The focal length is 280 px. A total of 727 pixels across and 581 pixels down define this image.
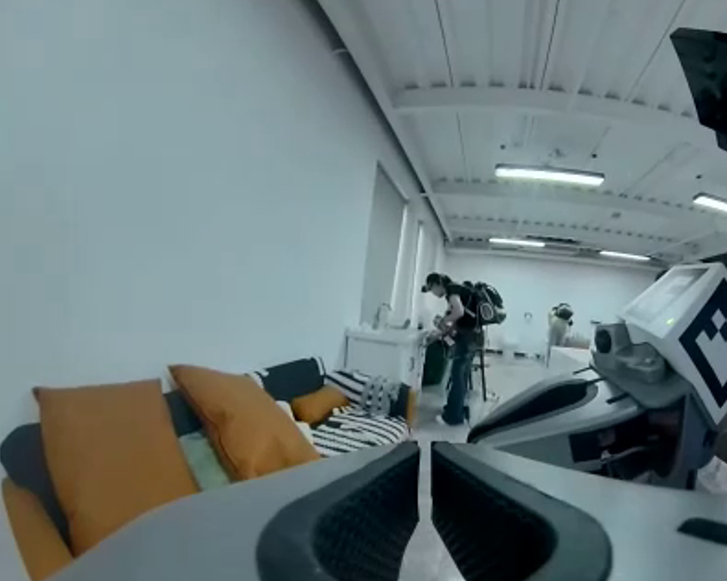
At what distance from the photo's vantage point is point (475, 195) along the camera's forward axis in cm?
367.4

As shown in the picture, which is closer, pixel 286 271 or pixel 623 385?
pixel 623 385

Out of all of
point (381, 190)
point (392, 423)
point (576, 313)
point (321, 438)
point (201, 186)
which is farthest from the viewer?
point (576, 313)

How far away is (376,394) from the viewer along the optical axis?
1594 millimetres

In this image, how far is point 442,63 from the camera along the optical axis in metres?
1.794

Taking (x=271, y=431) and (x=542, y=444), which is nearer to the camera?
(x=542, y=444)

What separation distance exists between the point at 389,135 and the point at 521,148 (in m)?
1.463

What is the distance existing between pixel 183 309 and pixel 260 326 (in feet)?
1.425

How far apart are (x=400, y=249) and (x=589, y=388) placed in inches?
152.30

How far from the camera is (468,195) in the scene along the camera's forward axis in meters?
3.720

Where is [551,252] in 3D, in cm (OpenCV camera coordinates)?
(341.8, -75.6, 437.1)

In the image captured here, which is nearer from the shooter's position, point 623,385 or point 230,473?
point 623,385

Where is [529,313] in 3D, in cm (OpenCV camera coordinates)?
(299.1, 40.2, 445.5)

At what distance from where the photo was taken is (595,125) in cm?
182.6

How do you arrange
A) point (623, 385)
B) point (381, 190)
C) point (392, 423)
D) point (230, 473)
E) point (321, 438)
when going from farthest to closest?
point (381, 190), point (392, 423), point (321, 438), point (230, 473), point (623, 385)

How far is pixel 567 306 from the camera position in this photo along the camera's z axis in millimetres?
4143

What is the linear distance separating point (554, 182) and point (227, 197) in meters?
3.955

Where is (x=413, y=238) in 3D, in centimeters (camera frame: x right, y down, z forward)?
(76.6, -83.7, 431.9)

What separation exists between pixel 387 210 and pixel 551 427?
3.466m

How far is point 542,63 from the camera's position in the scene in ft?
4.814

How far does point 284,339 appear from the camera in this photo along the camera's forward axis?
1.565 metres

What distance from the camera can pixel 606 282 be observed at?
12.646 ft

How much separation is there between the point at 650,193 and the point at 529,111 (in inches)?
103.14
